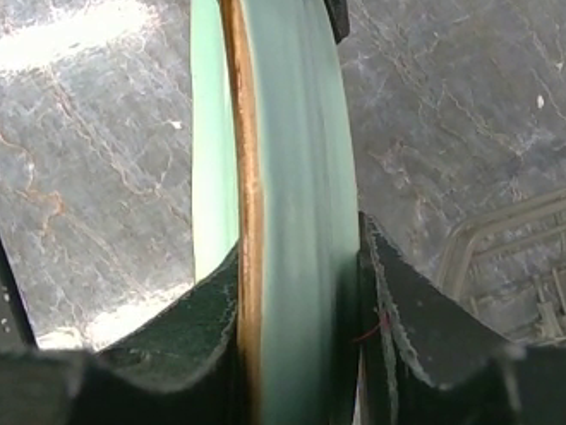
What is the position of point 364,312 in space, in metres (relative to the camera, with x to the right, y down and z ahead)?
(0.011, 0.013, 0.092)

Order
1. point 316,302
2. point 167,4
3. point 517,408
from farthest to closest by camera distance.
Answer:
point 167,4 > point 316,302 > point 517,408

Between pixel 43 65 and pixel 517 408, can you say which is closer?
pixel 517 408

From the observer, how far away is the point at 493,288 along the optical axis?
43.4cm

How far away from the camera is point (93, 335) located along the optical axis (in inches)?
17.11

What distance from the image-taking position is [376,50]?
418mm

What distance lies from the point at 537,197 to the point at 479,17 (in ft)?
0.404

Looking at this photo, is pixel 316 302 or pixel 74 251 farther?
pixel 74 251

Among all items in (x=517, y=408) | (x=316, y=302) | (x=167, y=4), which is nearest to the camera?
(x=517, y=408)

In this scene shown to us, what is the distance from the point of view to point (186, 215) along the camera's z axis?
16.79 inches

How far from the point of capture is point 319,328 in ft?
0.314

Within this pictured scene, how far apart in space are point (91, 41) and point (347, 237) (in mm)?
349

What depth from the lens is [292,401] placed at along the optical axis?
3.59 inches

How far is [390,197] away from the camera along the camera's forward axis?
42.8cm

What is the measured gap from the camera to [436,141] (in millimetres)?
424

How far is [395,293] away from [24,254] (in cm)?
37.4

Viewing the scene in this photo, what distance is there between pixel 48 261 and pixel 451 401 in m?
0.416

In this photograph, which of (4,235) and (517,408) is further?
(4,235)

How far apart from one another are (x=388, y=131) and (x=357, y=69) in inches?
1.74

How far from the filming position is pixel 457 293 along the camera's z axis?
1.425ft

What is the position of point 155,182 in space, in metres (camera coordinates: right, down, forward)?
(-0.079, -0.020, 0.425)

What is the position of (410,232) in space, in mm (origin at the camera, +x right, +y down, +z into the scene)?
(82, 12, 430)
